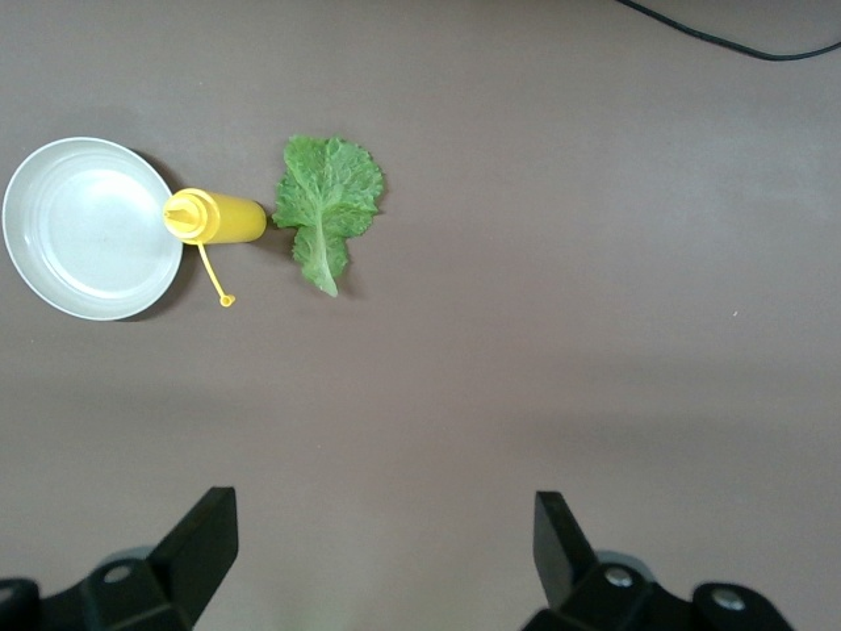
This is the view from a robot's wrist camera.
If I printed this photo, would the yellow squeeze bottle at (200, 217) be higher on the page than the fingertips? Yes.
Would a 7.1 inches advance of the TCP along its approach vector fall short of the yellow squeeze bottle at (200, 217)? Yes.
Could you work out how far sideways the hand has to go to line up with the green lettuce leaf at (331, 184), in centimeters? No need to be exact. 9 centimeters to the left.
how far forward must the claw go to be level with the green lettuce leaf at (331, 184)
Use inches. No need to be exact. 16 inches.
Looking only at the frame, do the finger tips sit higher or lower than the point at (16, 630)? Higher.
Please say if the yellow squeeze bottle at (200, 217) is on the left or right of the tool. Left.
